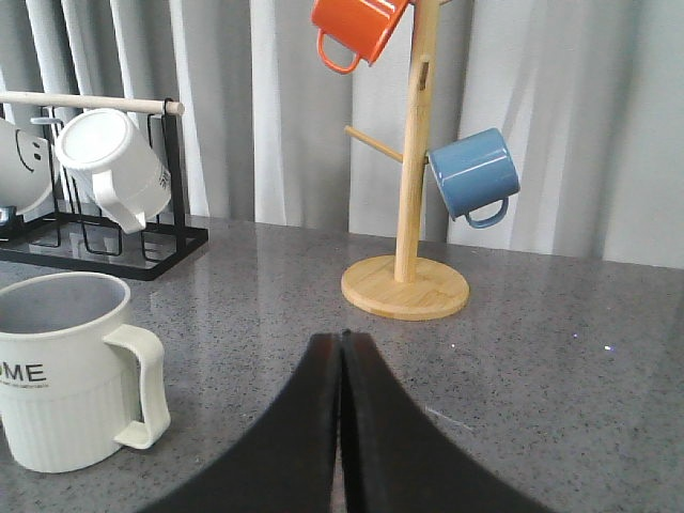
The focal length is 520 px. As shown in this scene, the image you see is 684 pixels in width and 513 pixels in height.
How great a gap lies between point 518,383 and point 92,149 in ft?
1.409

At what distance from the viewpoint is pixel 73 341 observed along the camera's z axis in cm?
28.8

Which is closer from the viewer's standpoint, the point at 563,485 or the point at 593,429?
the point at 563,485

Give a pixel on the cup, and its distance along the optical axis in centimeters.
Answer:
(67, 369), 29.3 centimeters

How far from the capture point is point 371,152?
26.54 inches

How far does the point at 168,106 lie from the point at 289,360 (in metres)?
0.292

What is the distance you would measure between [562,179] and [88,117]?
0.525 metres

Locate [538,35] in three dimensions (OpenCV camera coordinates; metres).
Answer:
(0.213, -0.222, 0.567)

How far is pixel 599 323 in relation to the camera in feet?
1.652

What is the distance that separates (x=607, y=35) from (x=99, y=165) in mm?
543

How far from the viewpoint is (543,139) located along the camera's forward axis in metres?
0.616

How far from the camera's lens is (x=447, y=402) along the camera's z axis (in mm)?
390

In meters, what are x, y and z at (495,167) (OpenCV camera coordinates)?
(0.141, -0.069, 0.474)

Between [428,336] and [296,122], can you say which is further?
[296,122]

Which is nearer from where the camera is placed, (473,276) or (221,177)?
(473,276)

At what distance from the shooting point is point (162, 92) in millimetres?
734

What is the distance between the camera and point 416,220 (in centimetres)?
52.5

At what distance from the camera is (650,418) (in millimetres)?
379
